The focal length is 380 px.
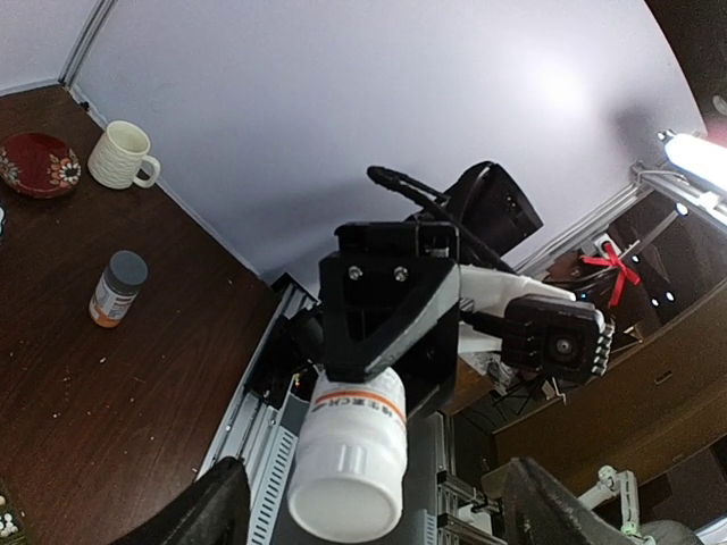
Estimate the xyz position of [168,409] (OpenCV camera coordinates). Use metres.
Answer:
(-0.273, 0.167, 0.441)

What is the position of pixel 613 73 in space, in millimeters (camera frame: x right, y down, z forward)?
(443, -388, 538)

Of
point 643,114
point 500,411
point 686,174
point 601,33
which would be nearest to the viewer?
point 686,174

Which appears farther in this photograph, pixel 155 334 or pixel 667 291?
pixel 667 291

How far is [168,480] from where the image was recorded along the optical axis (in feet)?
1.244

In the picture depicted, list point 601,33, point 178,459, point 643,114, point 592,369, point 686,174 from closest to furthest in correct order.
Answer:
point 592,369 → point 178,459 → point 686,174 → point 601,33 → point 643,114

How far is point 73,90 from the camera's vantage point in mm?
609

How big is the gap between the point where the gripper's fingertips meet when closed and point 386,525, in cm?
1.2

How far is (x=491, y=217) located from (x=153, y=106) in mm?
744

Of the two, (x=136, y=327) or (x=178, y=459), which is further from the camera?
(x=136, y=327)

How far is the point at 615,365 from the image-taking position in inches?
98.27

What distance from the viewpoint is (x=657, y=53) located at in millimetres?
498

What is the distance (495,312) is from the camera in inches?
7.42

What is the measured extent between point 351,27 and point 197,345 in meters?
0.586

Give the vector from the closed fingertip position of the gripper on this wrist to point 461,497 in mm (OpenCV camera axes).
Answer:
(205, 451, 696)

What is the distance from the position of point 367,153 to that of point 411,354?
22.03 inches

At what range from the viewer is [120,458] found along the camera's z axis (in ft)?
1.146

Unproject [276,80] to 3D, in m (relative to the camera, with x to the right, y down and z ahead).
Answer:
(-0.178, -0.370, 0.615)

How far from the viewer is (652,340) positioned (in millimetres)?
2342

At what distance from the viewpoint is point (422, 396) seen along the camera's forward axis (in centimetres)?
16.3

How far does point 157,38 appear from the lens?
57.2 cm

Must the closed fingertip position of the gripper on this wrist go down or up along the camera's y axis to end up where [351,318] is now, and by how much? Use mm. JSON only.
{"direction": "up", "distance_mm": 37}

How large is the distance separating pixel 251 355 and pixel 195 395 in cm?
14.3

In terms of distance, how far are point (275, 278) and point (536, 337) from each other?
722mm

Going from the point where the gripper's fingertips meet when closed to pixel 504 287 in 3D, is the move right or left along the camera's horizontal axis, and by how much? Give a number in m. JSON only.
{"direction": "right", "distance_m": 0.066}

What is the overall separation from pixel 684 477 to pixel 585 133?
3.018 m

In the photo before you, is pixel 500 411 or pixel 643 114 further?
pixel 500 411
